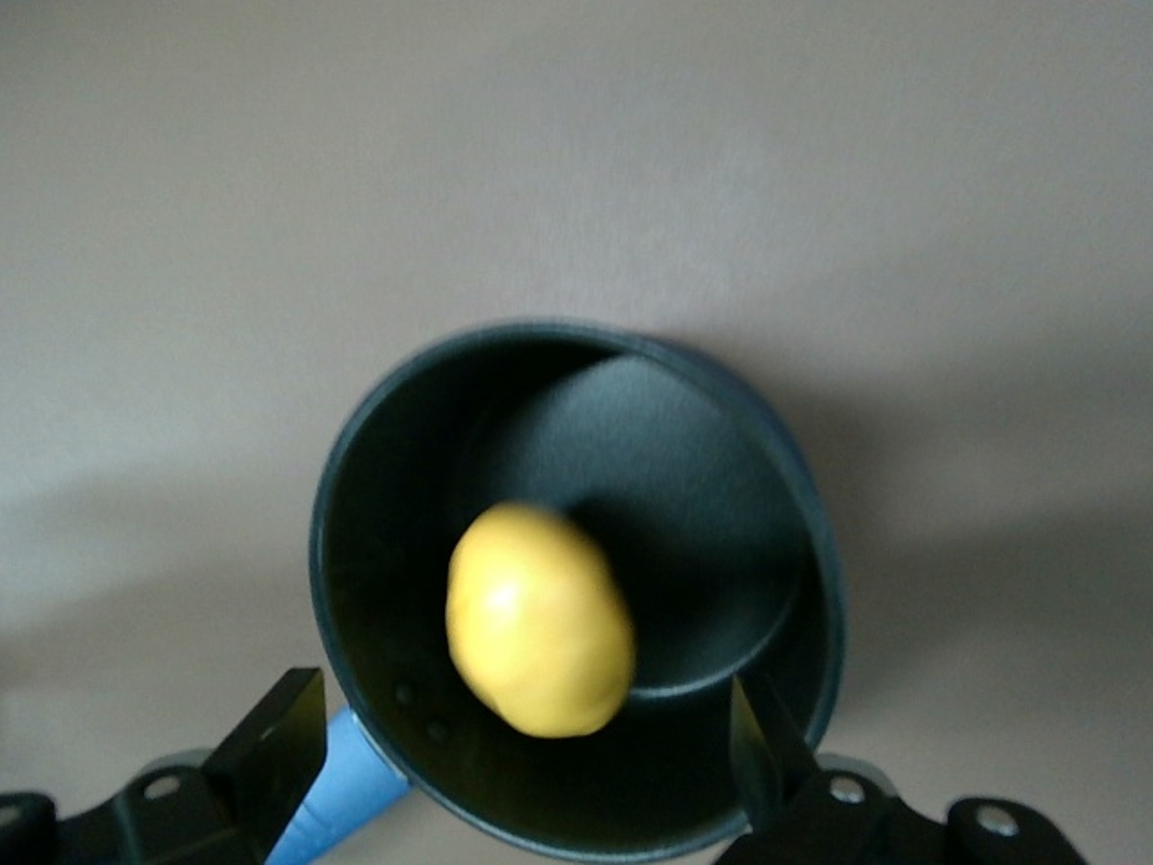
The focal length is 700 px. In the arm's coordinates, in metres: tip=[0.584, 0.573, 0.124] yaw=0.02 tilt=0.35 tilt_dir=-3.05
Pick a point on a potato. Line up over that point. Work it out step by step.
Potato: at (543, 620)
Spot straight below the gripper: (658, 540)
Gap right in the image ≈ -0.025 m
Gap up in the image ≈ -0.012 m
Image right, in the arm's axes = (cos(yaw), sin(yaw)) = (cos(0.02), sin(0.02)) = (1.000, 0.020)
Image up, in the arm's axes = (-sin(yaw), cos(yaw)) = (-0.020, 1.000)
Move = gap right * image right + gap up * image up = -0.025 * (1.000, 0.020) + (-0.012) * (-0.020, 1.000) = (-0.025, -0.013) m
Goal = tip + move = (0.584, 0.573) + (-0.025, -0.013) = (0.559, 0.560) m
Distance to move = sqrt((-0.025)^2 + (-0.013)^2) = 0.028 m
Lined up already (within 0.02 m)? 0.028 >= 0.02, so no
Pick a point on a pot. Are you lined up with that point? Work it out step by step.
Pot: at (341, 523)
Spot straight below the gripper: (658, 540)
Gap right in the image ≈ -0.104 m
Gap up in the image ≈ 0.015 m
Image right, in the arm's axes = (cos(yaw), sin(yaw)) = (cos(0.02), sin(0.02)) = (1.000, 0.020)
Image up, in the arm's axes = (-sin(yaw), cos(yaw)) = (-0.020, 1.000)
Move = gap right * image right + gap up * image up = -0.104 * (1.000, 0.020) + 0.015 * (-0.020, 1.000) = (-0.104, 0.013) m
Goal = tip + move = (0.584, 0.573) + (-0.104, 0.013) = (0.480, 0.586) m
Distance to move = sqrt((-0.104)^2 + 0.013^2) = 0.105 m
Lined up (within 0.02 m)? 0.105 >= 0.02, so no
